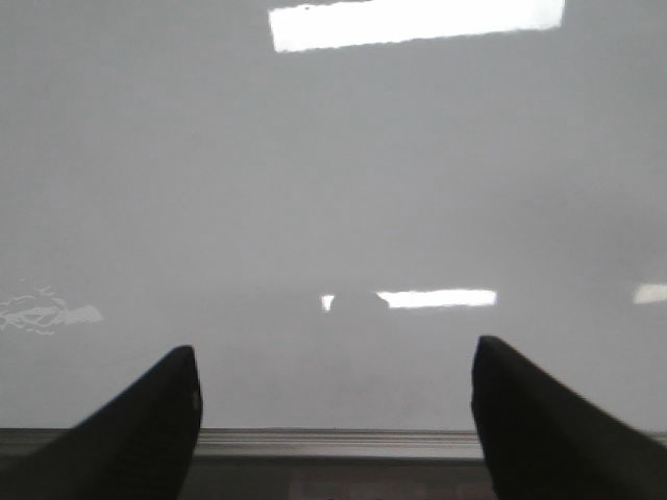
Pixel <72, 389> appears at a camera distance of 35.6 centimeters.
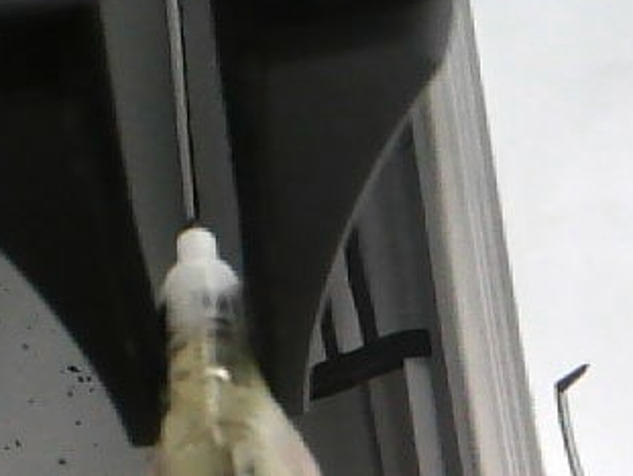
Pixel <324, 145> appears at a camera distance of 10.8 centimeters.
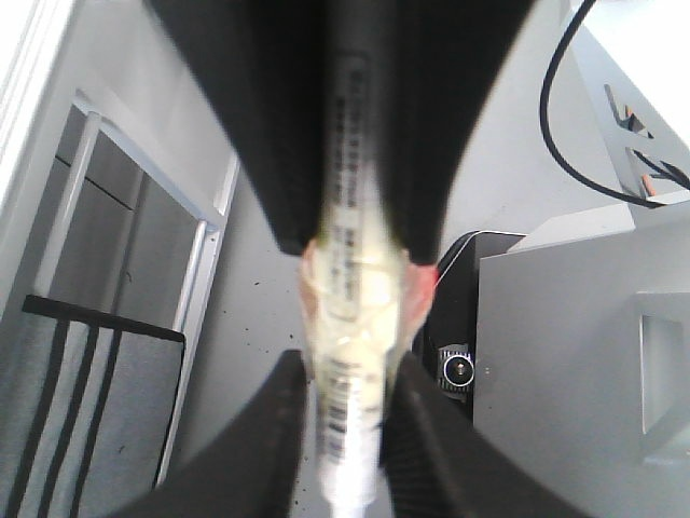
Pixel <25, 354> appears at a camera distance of 34.6 centimeters.
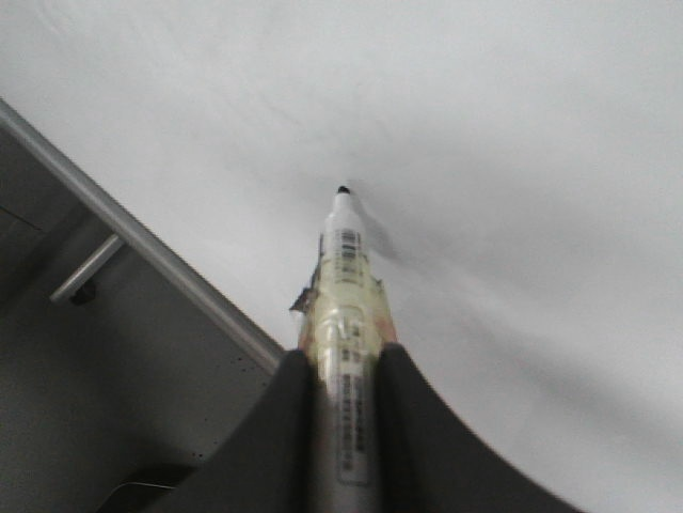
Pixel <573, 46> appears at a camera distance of 12.1 centimeters.
